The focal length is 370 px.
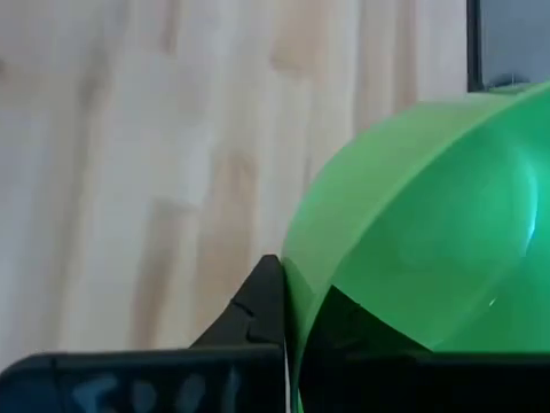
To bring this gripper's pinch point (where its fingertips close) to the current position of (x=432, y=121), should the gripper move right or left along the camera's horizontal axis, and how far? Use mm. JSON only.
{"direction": "right", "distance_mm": 33}

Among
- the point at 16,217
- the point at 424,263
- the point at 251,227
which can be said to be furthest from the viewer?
the point at 251,227

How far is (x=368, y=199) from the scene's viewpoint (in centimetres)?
8.2

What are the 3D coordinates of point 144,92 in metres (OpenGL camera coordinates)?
(-0.107, 0.094, -0.300)

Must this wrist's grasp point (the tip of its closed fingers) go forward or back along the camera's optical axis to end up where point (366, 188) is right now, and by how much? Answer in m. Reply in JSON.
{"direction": "back", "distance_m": 0.024}

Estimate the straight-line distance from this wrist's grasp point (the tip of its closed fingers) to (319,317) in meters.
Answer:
0.038

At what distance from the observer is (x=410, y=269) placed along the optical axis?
144 mm

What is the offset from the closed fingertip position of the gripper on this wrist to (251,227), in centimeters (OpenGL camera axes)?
(-2.4, 0.2, -20.5)

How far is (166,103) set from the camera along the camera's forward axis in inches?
11.99

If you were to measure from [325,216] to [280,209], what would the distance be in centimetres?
23.2

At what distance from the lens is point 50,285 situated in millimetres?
257

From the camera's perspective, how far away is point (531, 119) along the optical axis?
11.8 cm

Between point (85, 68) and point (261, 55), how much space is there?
152mm

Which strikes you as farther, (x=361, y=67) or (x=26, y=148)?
(x=361, y=67)

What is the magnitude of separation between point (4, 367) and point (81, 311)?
0.195 feet

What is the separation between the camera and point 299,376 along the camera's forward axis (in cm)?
8.0

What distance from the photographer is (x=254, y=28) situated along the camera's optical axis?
0.343 meters

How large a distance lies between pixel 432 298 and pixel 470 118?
0.094m

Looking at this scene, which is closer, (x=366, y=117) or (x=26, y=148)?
(x=26, y=148)

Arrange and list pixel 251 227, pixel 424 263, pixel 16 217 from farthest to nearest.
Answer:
1. pixel 251 227
2. pixel 16 217
3. pixel 424 263

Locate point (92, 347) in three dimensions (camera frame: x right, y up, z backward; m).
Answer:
(-0.133, -0.102, -0.260)

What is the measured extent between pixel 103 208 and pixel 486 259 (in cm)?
25.0

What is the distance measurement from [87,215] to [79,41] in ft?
0.458

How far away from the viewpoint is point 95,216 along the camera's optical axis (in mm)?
274

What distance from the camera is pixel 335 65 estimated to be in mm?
367

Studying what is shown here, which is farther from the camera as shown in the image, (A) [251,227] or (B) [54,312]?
(A) [251,227]

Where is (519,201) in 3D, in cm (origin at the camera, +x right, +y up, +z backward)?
(9.1, 0.2, -14.3)
